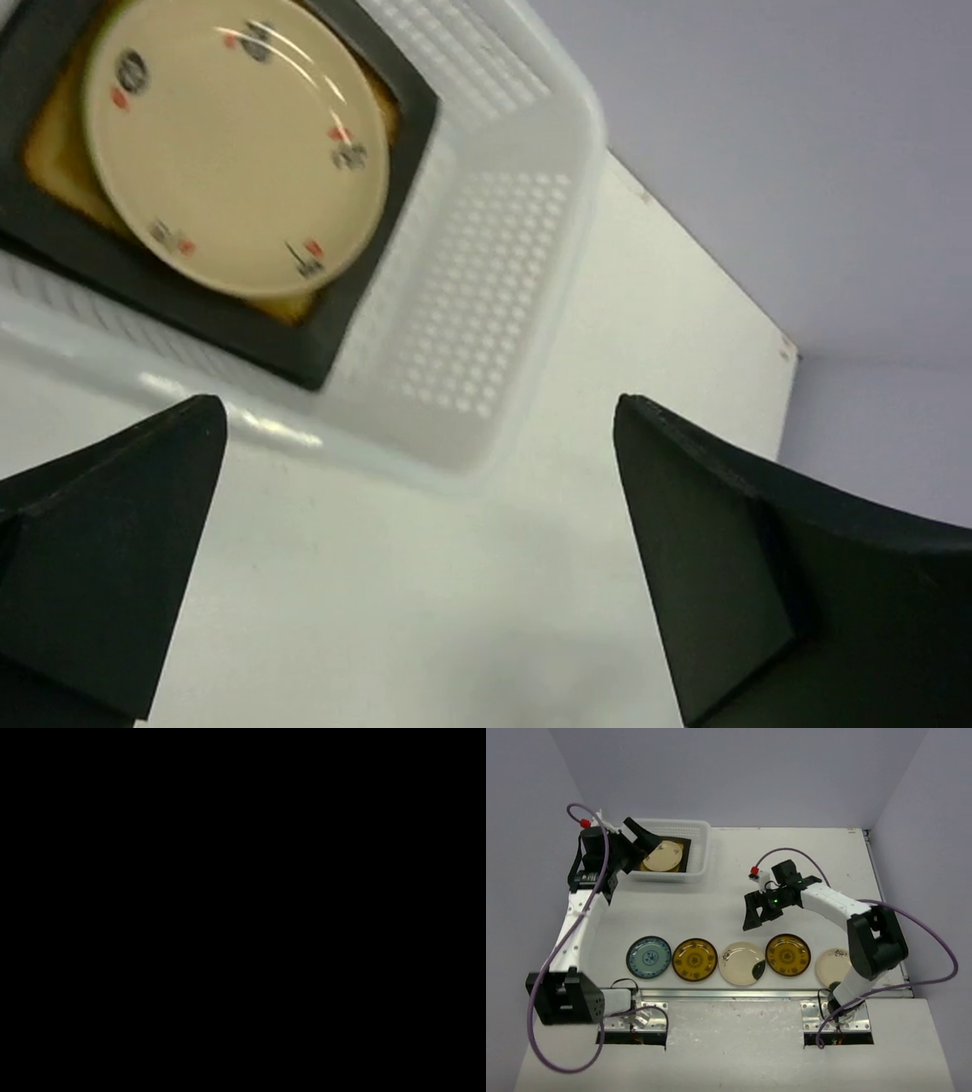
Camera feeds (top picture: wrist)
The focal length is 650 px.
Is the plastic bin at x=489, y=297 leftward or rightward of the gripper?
right

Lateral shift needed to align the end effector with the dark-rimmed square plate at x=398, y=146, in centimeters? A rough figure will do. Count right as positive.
-2

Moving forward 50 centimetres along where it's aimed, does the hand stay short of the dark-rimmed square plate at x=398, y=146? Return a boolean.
false

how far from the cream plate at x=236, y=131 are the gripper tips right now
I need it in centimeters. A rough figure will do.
22

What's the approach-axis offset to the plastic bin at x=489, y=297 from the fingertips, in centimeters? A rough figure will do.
19

